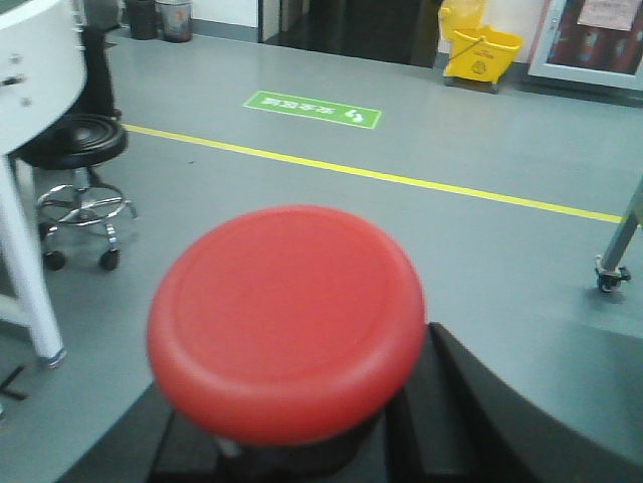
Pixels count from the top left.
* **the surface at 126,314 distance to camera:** 153.3 centimeters
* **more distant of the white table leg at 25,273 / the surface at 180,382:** the white table leg at 25,273
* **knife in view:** N
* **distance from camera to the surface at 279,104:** 299.2 centimeters
